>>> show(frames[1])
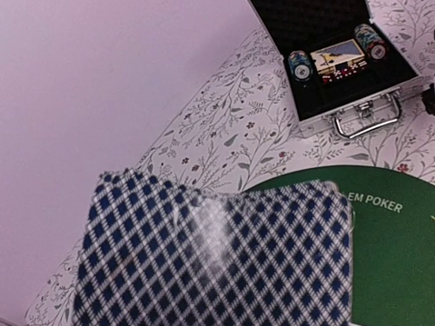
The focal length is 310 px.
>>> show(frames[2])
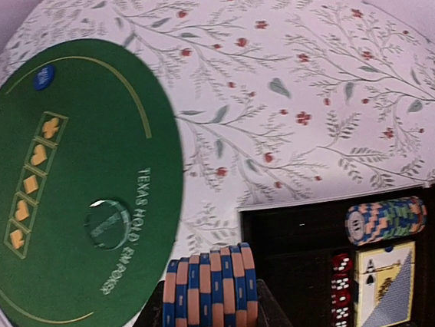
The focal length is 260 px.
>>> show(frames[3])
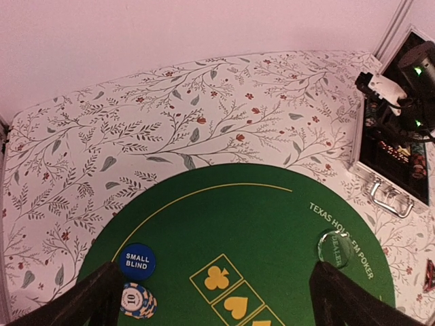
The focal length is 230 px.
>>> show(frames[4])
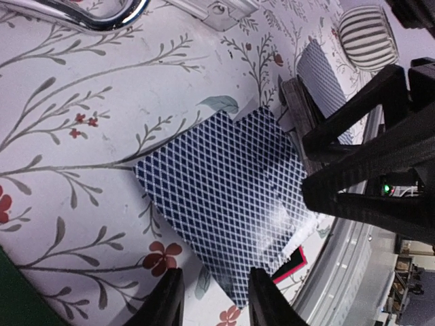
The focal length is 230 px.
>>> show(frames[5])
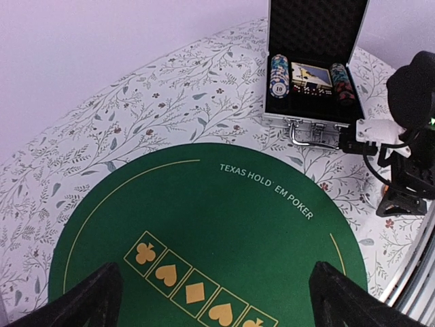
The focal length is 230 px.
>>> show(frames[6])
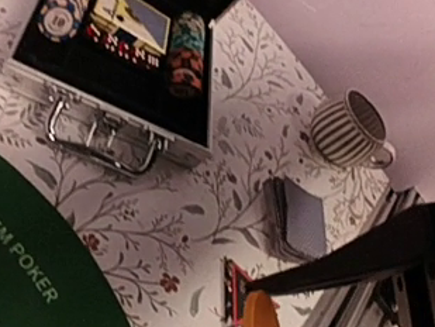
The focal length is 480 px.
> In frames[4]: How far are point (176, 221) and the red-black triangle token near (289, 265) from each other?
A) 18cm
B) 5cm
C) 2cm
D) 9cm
D) 9cm
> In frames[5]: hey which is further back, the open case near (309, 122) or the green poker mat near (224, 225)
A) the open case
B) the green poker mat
A) the open case
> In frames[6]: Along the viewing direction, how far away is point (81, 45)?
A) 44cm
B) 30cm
A) 44cm
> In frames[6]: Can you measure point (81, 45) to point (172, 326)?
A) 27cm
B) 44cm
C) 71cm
A) 27cm
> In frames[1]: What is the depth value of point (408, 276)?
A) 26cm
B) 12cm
A) 26cm
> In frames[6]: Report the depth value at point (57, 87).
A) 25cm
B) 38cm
B) 38cm
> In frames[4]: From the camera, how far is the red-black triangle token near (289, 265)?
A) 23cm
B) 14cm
B) 14cm
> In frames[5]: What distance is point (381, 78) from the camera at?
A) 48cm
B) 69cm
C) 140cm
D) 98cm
A) 48cm
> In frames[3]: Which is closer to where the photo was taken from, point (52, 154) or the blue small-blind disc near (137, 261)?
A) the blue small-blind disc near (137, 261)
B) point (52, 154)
A) the blue small-blind disc near (137, 261)
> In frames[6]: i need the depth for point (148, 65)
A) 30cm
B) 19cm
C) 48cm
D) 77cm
C) 48cm
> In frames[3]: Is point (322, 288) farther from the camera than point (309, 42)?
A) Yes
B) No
B) No
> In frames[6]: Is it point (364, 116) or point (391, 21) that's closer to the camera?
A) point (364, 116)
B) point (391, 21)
A) point (364, 116)
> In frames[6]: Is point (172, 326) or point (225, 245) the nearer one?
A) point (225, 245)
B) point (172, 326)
B) point (172, 326)
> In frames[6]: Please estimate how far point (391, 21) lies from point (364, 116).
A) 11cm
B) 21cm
B) 21cm
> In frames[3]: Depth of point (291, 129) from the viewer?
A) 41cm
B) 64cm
A) 41cm
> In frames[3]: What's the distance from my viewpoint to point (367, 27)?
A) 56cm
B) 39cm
A) 56cm
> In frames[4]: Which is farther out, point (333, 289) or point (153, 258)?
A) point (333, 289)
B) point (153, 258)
A) point (333, 289)
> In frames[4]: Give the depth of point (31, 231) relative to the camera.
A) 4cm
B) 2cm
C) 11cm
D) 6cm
D) 6cm
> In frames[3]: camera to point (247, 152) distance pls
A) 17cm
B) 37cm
B) 37cm
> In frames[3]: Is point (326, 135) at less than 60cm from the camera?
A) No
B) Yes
B) Yes
